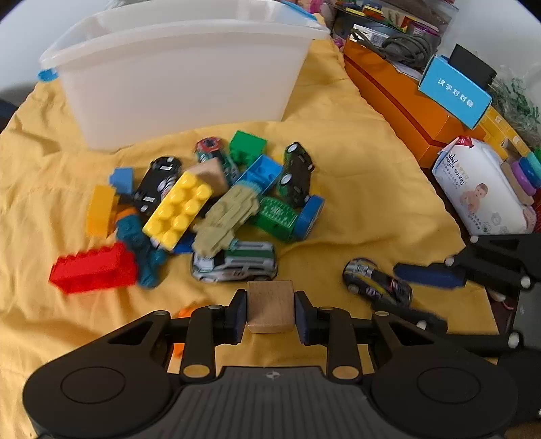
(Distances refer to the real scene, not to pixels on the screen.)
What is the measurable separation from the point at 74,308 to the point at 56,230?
0.241ft

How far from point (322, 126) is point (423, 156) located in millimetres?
148

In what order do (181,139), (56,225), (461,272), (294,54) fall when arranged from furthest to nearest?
(181,139), (294,54), (56,225), (461,272)

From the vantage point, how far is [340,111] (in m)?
0.309

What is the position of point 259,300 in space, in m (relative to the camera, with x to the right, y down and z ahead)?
(-0.006, 0.033, 0.136)

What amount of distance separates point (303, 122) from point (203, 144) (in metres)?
0.128

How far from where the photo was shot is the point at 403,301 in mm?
168

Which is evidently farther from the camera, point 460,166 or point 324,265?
point 460,166

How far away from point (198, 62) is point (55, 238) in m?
0.190

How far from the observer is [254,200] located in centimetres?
17.5

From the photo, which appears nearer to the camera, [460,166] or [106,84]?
[106,84]

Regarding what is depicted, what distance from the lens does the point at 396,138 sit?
0.959 ft

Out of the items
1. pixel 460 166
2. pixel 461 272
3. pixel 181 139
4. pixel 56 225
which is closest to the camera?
pixel 461 272

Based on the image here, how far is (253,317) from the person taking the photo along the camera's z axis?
5.19 inches

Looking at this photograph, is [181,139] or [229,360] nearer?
[229,360]

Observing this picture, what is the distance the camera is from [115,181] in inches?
7.05

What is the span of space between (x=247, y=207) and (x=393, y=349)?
0.130 m

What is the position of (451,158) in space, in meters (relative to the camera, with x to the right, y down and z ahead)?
(0.243, -0.110, 0.261)

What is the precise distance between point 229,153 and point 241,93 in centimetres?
6.6

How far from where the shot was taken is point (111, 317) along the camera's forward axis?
143mm

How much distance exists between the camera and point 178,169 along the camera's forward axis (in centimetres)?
19.9

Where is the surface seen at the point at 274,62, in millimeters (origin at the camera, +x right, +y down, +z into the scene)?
(4, -166, 193)

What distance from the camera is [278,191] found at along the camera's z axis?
20.3 cm
